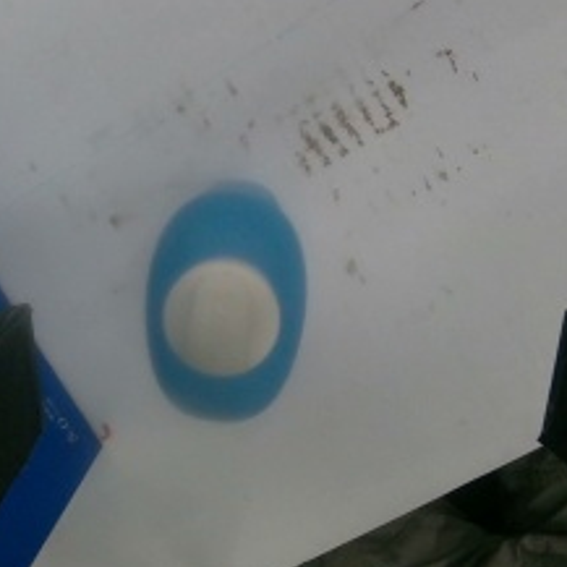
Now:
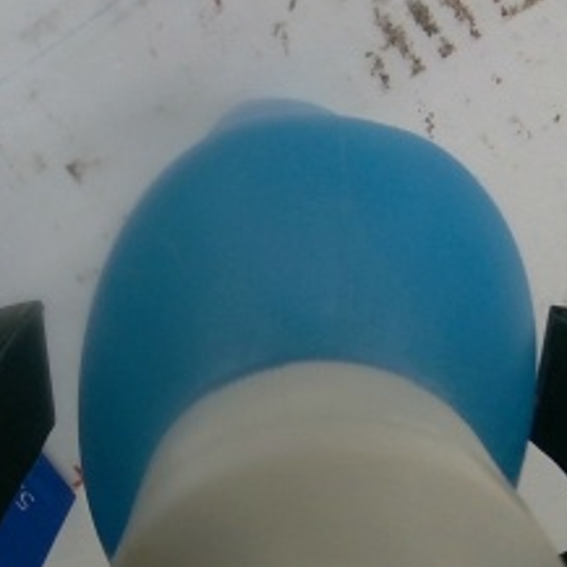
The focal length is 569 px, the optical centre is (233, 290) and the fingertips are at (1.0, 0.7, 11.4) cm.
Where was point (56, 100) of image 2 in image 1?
[105, 178]
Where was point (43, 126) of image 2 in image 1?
[96, 194]
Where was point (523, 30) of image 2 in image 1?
[388, 141]
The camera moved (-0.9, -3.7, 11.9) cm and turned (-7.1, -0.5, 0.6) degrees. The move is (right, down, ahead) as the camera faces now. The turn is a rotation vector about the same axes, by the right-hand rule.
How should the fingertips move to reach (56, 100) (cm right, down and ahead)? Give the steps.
In image 1: (105, 178)
Lens distortion: small
With the camera's turn undone = (105, 178) rotated by (7.1, 0.5, -0.6) degrees = (105, 104)
Parallax in x = 105 − 56 = 49 px
Pixels from centre = 105 − 233 = -128 px
Depth = (focal length × move right − pixels from centre × move ahead) / parallax = (569 × (-0.9) − (-128) × 11.9) / 49 = (-512.1 − (-1523.2)) / 49 = 1011.1 / 49 = 20.6 cm
Right of the camera = (x − centre x) × depth / focal length = (56 − 233) × 20.6 / 569 = -6.4 cm
Down from the camera = (y − centre y) × depth / focal length = (100 − 290) × 20.6 / 569 = -6.9 cm
Offset = (right, down, depth) − fingertips = (-6.4, -6.9, 20.6) − (1.0, 0.7, 11.4) = (-7.4, -7.6, 9.2) cm
If I closed now, would that point be between the fingertips? no
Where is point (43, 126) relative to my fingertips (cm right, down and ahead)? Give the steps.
In image 1: (96, 194)
Lens distortion: small
With the camera's turn undone = (96, 194) rotated by (7.1, 0.5, -0.6) degrees = (96, 121)
Parallax in x = 96 − 43 = 53 px
Pixels from centre = 96 − 233 = -137 px
Depth = (focal length × move right − pixels from centre × move ahead) / parallax = (569 × (-0.9) − (-137) × 11.9) / 53 = (-512.1 − (-1630.3)) / 53 = 1118.2 / 53 = 21.1 cm
Right of the camera = (x − centre x) × depth / focal length = (43 − 233) × 21.1 / 569 = -7.0 cm
Down from the camera = (y − centre y) × depth / focal length = (126 − 290) × 21.1 / 569 = -6.1 cm
Offset = (right, down, depth) − fingertips = (-7.0, -6.1, 21.1) − (1.0, 0.7, 11.4) = (-8.0, -6.8, 9.7) cm
If I closed now, would that point be between the fingertips? no
